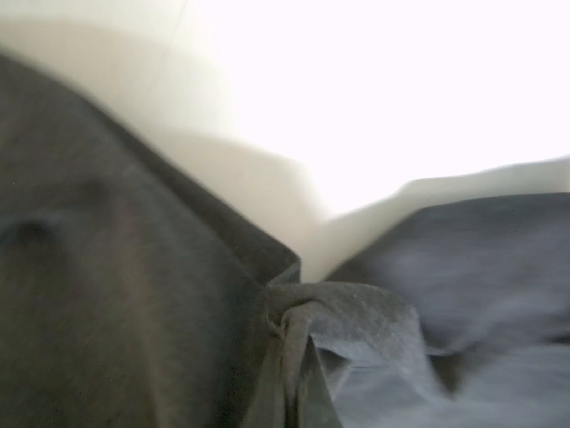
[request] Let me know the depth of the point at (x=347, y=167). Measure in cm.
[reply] around 14.9 cm
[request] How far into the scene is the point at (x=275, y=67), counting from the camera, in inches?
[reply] around 5.2 in
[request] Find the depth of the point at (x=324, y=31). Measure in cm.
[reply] around 13.3 cm
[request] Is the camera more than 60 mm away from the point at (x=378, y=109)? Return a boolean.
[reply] true
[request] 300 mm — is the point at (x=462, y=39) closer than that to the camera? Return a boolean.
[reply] true
